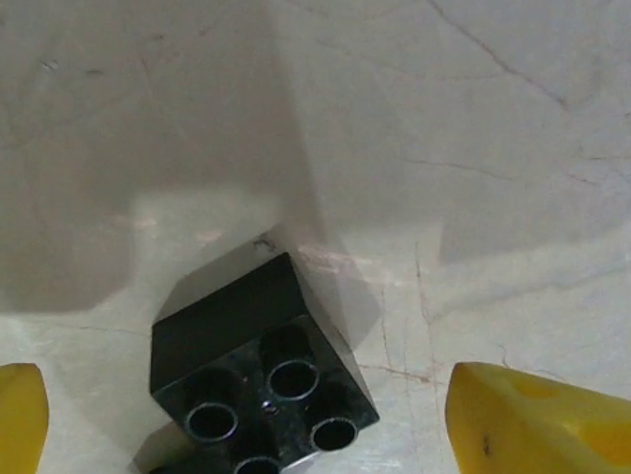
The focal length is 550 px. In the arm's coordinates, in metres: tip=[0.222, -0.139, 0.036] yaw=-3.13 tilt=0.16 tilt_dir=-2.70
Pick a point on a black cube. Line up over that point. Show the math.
Black cube: pixel (263, 369)
Where the gripper would land: (244, 385)
Gap right in the image ≈ 0.003 m
Gap up in the image ≈ 0.004 m
Image right, in the arm's axes = (cos(yaw), sin(yaw)) = (cos(-3.13), sin(-3.13)) = (-1.000, -0.012)
Image up, in the arm's axes = (-sin(yaw), cos(yaw)) = (0.012, -1.000)
Move = gap right × image right + gap up × image up = 0.003 × (-1.000, -0.012) + 0.004 × (0.012, -1.000) = (-0.003, -0.004) m
Goal = tip + move = (0.222, -0.139) + (-0.003, -0.004) = (0.219, -0.143) m
Length of the move = √((-0.003)² + (-0.004)²) = 0.005 m
Lined up already (within 0.02 m)? 0.005 < 0.02, so yes
